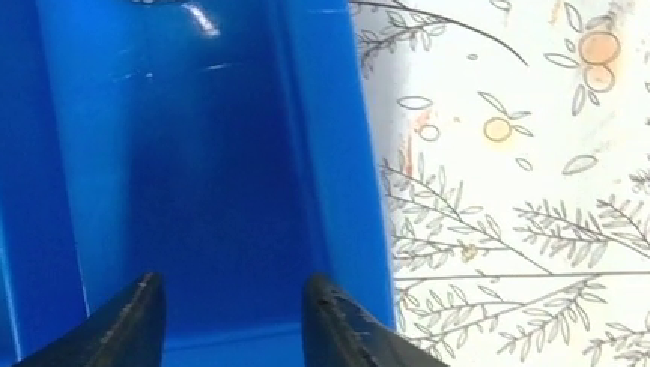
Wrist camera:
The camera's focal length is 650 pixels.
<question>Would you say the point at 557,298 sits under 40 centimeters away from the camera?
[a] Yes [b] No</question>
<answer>a</answer>
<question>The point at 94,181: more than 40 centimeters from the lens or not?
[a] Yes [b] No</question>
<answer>b</answer>
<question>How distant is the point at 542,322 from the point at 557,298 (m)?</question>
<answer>0.009 meters</answer>
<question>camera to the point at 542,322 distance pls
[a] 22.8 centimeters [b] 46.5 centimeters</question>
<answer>a</answer>
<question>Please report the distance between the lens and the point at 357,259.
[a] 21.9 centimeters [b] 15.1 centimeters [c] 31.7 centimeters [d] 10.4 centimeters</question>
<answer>b</answer>
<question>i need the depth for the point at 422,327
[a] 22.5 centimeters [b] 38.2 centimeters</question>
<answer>a</answer>
